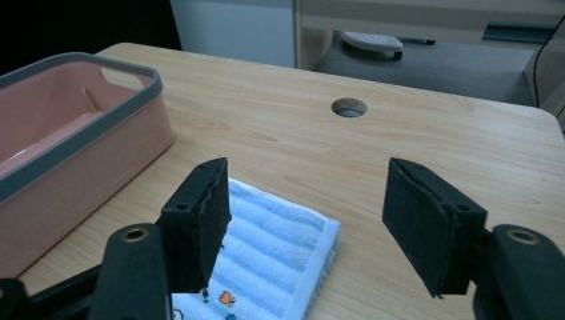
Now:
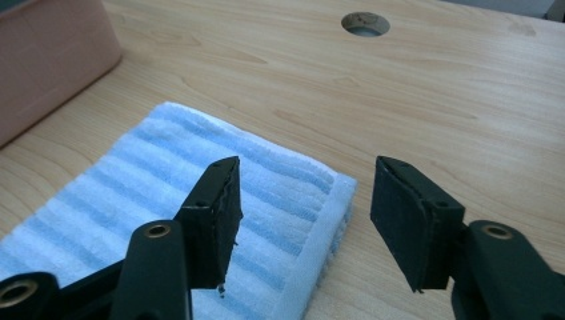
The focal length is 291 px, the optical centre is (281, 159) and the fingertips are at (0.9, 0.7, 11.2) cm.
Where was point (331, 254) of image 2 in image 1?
[325, 271]
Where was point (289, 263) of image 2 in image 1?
[298, 276]
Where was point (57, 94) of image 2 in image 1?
[134, 169]
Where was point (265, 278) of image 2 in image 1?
[282, 286]
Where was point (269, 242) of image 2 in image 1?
[285, 265]
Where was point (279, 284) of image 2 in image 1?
[292, 290]
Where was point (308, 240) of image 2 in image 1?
[309, 261]
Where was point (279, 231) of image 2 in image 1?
[290, 257]
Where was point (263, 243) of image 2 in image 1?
[280, 265]
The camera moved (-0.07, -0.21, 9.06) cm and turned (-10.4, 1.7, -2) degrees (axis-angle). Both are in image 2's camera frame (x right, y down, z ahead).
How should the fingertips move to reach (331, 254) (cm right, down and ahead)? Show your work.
Match in image 1: (325, 271)
Lens distortion: small
Without the rotation = (325, 271) rotated by (10.4, -1.7, 2) degrees = (311, 215)
Shift in y = 215 - 254 = -39 px
Pixels from centre = 215 - 159 = 56 px
Depth = (focal length * move down - pixels from centre * move ahead) / shift = (291 * (-0.21) - 56 * 9.06) / (-39) = (-61.11 - 507.36) / (-39) = -568.47 / (-39) = 14.6 cm
Right of the camera = (x - centre x) * depth / focal length = (331 - 281) * 14.6 / 291 = 2.5 cm
Down from the camera = (y - centre y) * depth / focal length = (254 - 159) * 14.6 / 291 = 4.8 cm
From the fingertips = (right, down, depth) - fingertips = (2.5, 4.8, 14.6) - (0.9, 0.7, 11.2) = (1.6, 4.1, 3.4) cm
Between the fingers? no
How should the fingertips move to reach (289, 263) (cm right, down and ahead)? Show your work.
Match in image 1: (298, 276)
Lens distortion: small
Without the rotation = (298, 276) rotated by (10.4, -1.7, 2) degrees = (286, 218)
Shift in y = 218 - 263 = -45 px
Pixels from centre = 218 - 159 = 59 px
Depth = (focal length * move down - pixels from centre * move ahead) / shift = (291 * (-0.21) - 59 * 9.06) / (-45) = (-61.11 - 534.54) / (-45) = -595.65 / (-45) = 13.2 cm
Right of the camera = (x - centre x) * depth / focal length = (289 - 281) * 13.2 / 291 = 0.4 cm
Down from the camera = (y - centre y) * depth / focal length = (263 - 159) * 13.2 / 291 = 4.7 cm
From the fingertips = (right, down, depth) - fingertips = (0.4, 4.7, 13.2) - (0.9, 0.7, 11.2) = (-0.5, 4.0, 2.0) cm
Between the fingers? no
